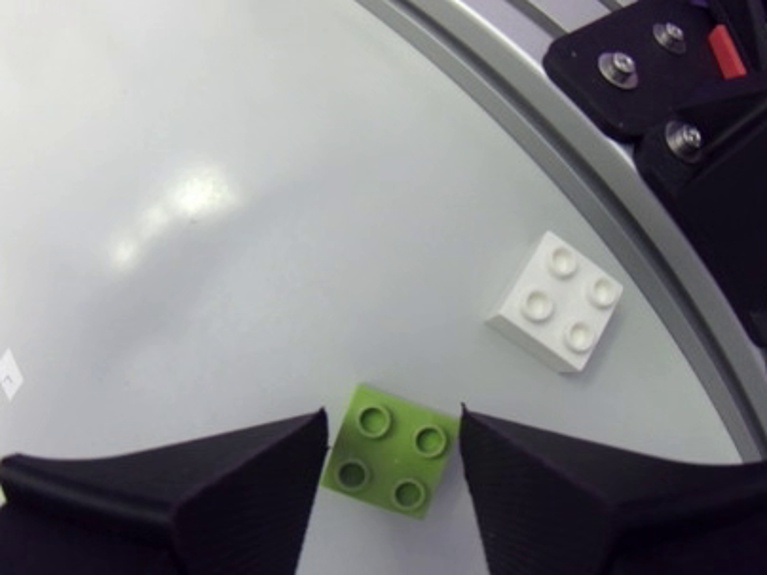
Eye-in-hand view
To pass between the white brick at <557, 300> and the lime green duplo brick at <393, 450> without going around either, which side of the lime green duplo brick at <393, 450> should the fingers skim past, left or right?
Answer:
right
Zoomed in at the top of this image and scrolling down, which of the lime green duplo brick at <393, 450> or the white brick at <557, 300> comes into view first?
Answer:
the white brick
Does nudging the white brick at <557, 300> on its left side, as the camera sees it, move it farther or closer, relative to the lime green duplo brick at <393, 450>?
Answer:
farther
